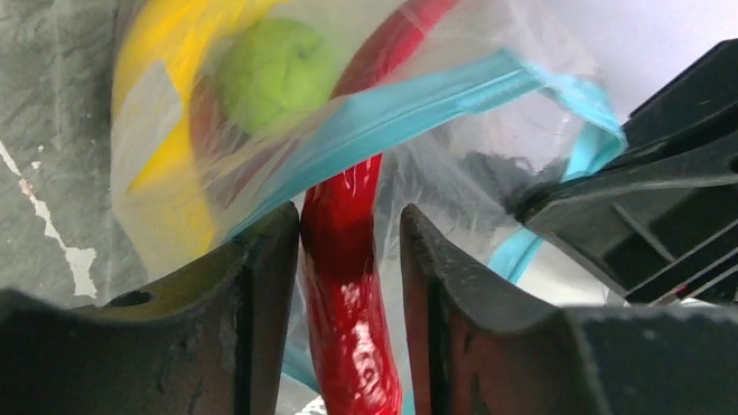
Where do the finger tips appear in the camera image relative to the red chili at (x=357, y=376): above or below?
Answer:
above
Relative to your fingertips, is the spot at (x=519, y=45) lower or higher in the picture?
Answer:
higher
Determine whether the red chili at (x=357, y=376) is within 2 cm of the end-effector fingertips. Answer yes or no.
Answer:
no
